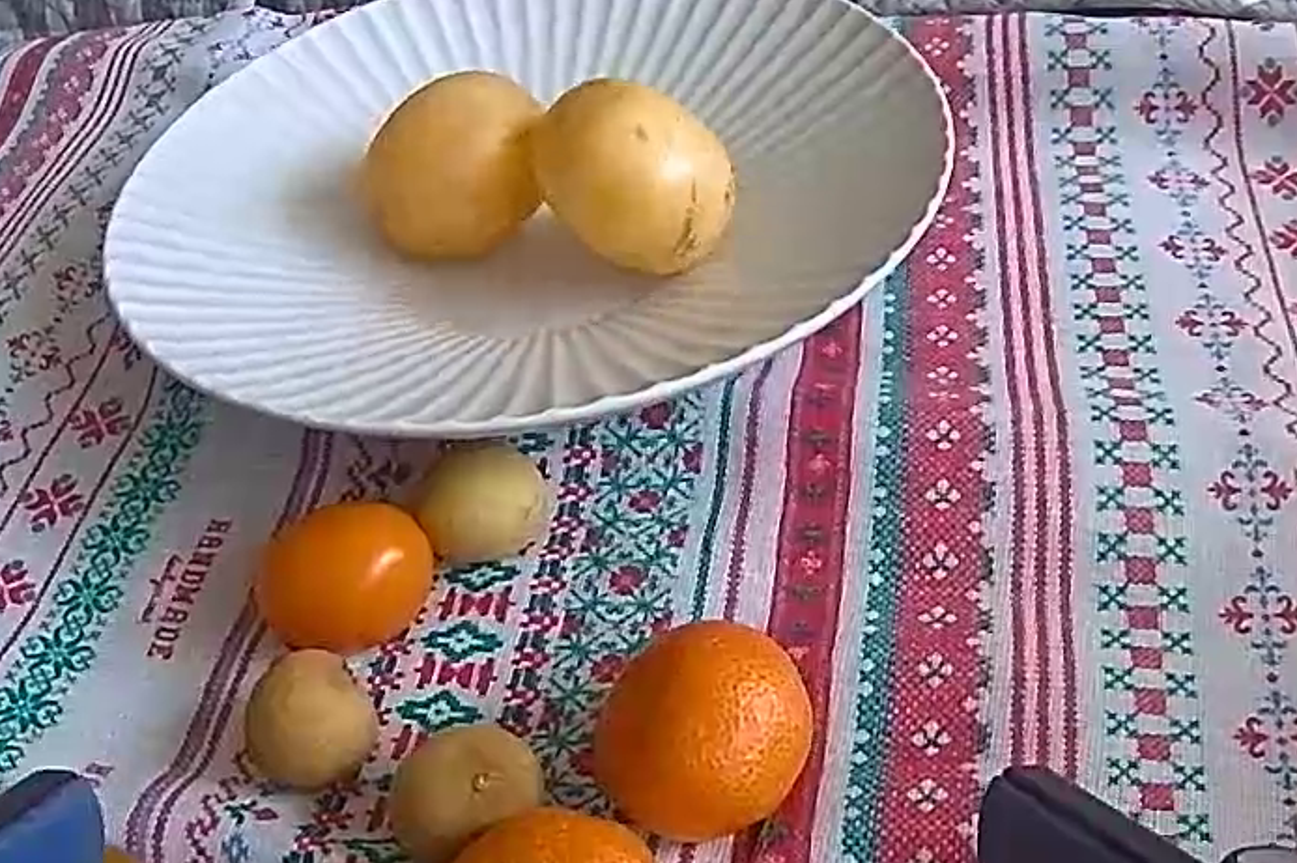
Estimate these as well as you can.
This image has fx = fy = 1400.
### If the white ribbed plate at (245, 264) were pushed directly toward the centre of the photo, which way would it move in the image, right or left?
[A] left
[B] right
B

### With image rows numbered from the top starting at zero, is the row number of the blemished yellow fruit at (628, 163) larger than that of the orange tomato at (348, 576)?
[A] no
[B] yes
A

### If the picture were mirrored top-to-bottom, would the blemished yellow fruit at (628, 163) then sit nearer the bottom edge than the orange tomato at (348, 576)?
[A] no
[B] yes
B

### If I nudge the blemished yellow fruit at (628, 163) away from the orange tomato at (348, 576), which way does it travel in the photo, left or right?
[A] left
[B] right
B

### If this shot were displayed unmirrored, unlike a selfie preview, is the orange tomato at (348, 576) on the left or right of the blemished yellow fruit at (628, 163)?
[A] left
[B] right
A

